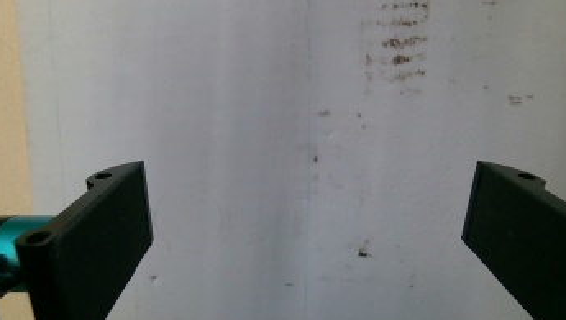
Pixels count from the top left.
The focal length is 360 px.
- Range to pixel x=366, y=17? In inches, please.
- Roughly 9.4 inches.
- Say the depth of pixel x=182, y=194. In inches, please.
- The camera is 10.0 inches from pixel x=182, y=194.
- How far is pixel x=435, y=317 from me, looking through this camera? In inches, please.
- I'd estimate 10.1 inches.
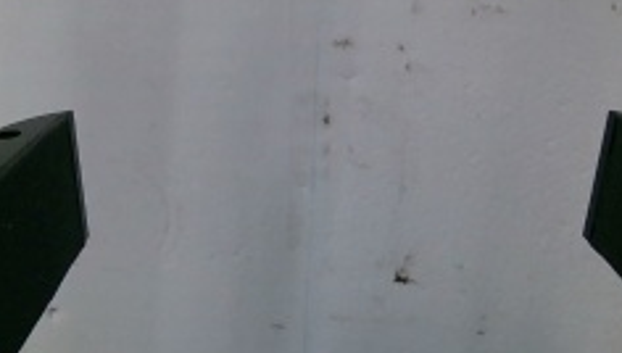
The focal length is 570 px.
- Range to pixel x=349, y=111? In inches, please.
- Roughly 9.2 inches.
- Say the depth of pixel x=618, y=306. In inches, please.
- The camera is 10.1 inches from pixel x=618, y=306.
- How far is pixel x=27, y=40 from me, looking through this camera? In inches, please.
- I'd estimate 8.9 inches.
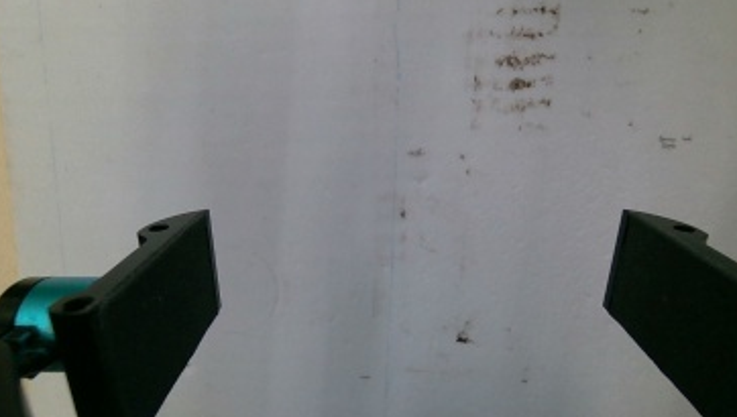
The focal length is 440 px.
- Range to pixel x=571, y=220? In inches, please.
- Roughly 8.9 inches.
- Say the depth of pixel x=638, y=332. In inches, please.
- The camera is 3.6 inches from pixel x=638, y=332.
- How far is pixel x=375, y=151 from me, looking through this camera? In inches, please.
- I'd estimate 8.9 inches.
